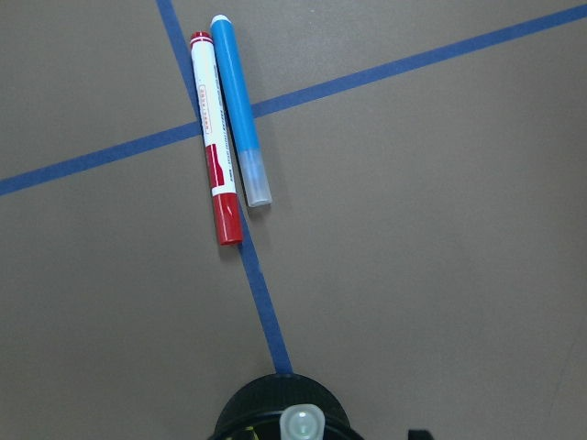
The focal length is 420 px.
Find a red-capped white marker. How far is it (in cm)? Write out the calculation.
Position in the image: (225, 201)
Edge pixels: (200, 32), (231, 244)
Apparent size = √((231 - 200)² + (244 - 32)²) = 214 px
True size ≈ 14.4 cm
Distance from the camera = focal length · true size / apparent size = 420 · 14.4 / 214 = 28.3 cm
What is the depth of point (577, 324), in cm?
27.0
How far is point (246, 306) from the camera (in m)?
0.27
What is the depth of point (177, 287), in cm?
26.5
